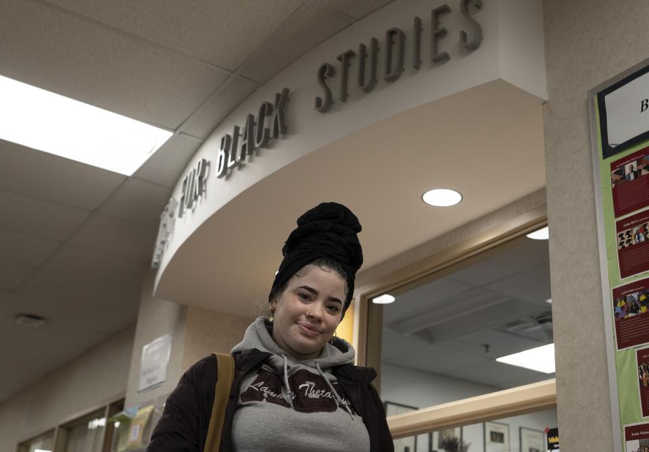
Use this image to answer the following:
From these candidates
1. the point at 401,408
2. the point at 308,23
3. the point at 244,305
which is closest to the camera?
the point at 308,23

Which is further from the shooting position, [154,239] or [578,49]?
[154,239]

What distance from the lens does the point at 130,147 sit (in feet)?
13.5

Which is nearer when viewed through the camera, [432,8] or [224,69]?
[432,8]

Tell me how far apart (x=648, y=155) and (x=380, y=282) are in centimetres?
200

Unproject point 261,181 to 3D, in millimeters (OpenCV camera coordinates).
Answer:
(-256, -182, 3148)

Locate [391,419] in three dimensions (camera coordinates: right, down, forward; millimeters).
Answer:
(321, 924, 3678)

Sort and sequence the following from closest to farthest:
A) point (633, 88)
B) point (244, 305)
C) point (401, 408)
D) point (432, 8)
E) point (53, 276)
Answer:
point (633, 88)
point (432, 8)
point (401, 408)
point (244, 305)
point (53, 276)

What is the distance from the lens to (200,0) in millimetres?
2963

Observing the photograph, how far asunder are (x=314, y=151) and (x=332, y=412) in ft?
4.96

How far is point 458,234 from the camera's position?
11.5ft

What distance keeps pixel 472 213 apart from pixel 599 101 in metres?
1.14

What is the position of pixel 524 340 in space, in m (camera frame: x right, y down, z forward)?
(0.81, 0.47, 3.12)

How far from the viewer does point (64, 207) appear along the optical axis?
469 cm

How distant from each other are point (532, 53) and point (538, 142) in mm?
369

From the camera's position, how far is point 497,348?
10.6ft

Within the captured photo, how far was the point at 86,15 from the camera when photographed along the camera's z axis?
10.2 feet

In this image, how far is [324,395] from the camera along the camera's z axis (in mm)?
1541

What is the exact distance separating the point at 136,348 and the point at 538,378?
3.16 metres

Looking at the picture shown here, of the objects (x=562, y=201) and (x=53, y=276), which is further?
(x=53, y=276)

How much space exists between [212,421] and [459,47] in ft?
4.97

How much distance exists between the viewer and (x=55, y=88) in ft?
11.7

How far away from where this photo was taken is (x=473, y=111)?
2.51m
